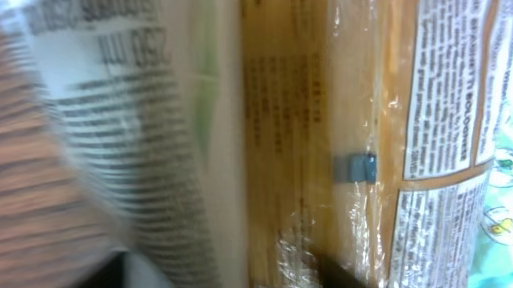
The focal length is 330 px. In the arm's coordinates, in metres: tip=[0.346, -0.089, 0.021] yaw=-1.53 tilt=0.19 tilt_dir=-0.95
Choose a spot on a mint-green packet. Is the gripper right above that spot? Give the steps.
Mint-green packet: at (509, 262)
Spot straight below the gripper: (210, 218)
Offset right in the picture ≈ 0.134 m
Offset up in the picture ≈ -0.030 m
Picture right, in the arm's axes = (cos(yaw), sin(yaw)) = (cos(-1.53), sin(-1.53)) = (0.041, -0.999)
Picture up, in the arm's axes = (-sin(yaw), cos(yaw)) = (0.999, 0.041)
Move = offset right · picture right + offset up · picture up = 0.134 · (0.041, -0.999) + (-0.030) · (0.999, 0.041) = (-0.024, -0.135) m
Target = tip + move = (0.346, -0.089) + (-0.024, -0.135) = (0.322, -0.224) m
Length of the move = √((-0.024)² + (-0.135)²) = 0.137 m
Lined up (within 0.02 m)? 0.137 ≥ 0.02, so no
